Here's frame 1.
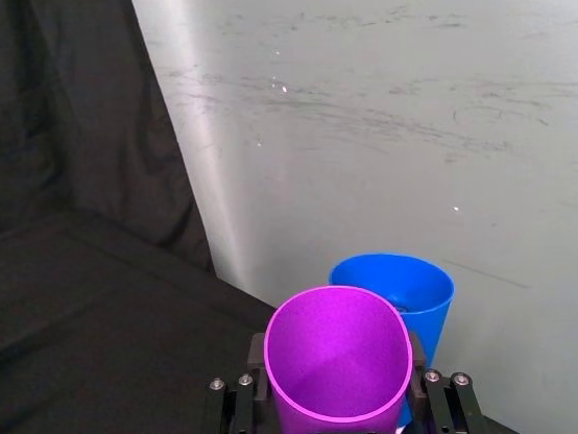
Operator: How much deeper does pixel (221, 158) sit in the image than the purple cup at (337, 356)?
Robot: 750mm.
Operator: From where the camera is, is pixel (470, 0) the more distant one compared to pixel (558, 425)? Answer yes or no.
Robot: No.
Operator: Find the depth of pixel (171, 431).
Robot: 347mm.
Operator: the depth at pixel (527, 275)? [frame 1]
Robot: 528mm.
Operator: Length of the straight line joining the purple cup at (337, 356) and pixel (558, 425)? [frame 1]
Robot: 615mm.
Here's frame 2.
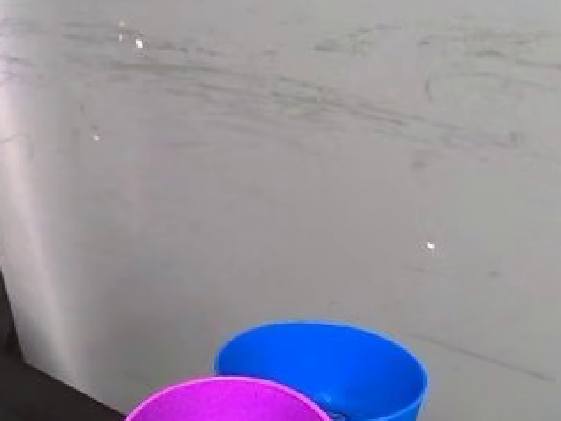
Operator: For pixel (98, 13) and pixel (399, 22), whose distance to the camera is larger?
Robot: Pixel (98, 13).
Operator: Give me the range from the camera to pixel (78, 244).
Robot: 892mm.
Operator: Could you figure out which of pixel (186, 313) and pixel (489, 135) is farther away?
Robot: Pixel (186, 313).
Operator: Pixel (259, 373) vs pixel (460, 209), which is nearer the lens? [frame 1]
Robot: Pixel (259, 373).
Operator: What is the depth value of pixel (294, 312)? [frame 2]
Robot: 711mm.
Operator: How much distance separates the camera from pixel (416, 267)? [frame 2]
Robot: 612mm.
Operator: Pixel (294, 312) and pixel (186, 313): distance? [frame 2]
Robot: 160mm.
